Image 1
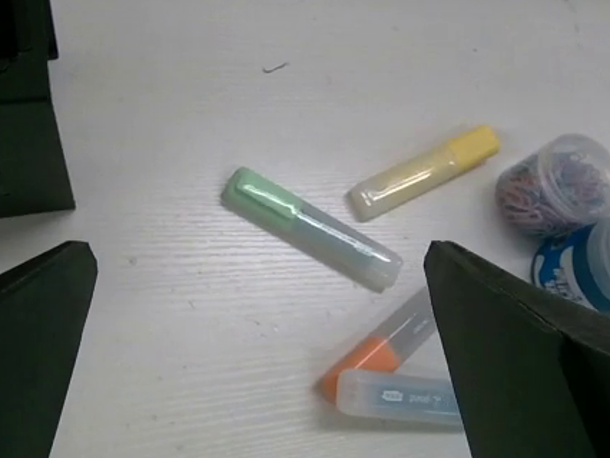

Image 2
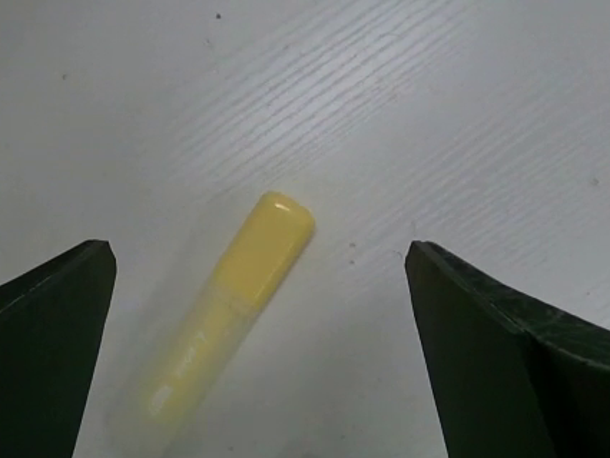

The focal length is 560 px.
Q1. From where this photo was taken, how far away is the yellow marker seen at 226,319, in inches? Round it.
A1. About 8 inches

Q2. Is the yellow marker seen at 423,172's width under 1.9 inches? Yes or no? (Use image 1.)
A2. Yes

